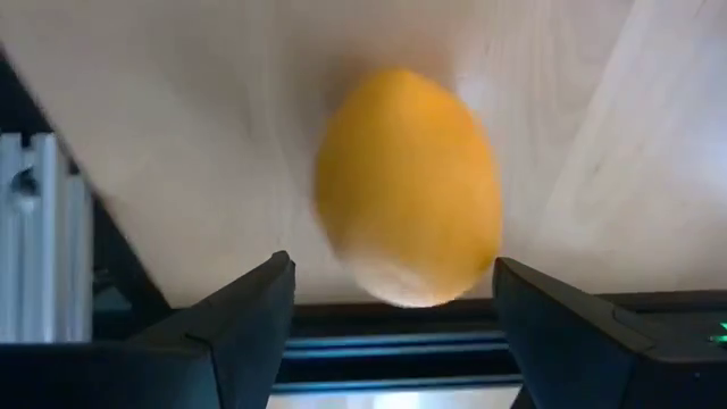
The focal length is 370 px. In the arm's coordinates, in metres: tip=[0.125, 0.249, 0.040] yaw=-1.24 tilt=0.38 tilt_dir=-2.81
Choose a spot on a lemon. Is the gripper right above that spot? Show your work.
Lemon: pixel (409, 188)
Where the gripper would land: (402, 268)
Gap right in the picture ≈ 0.000 m
Gap up in the picture ≈ 0.028 m
Picture right, in the arm's axes = (cos(yaw), sin(yaw)) = (cos(-1.24), sin(-1.24)) = (0.325, -0.946)
Picture up, in the arm's axes = (-sin(yaw), cos(yaw)) = (0.946, 0.325)
Move = gap right · picture right + gap up · picture up = 0.000 · (0.325, -0.946) + 0.028 · (0.946, 0.325) = (0.026, 0.009) m
New position = tip + move = (0.125, 0.249) + (0.026, 0.009) = (0.151, 0.258) m
Distance to move = √(0.026² + 0.009²) = 0.028 m
Lined up (within 0.02 m)? 0.028 ≥ 0.02, so no
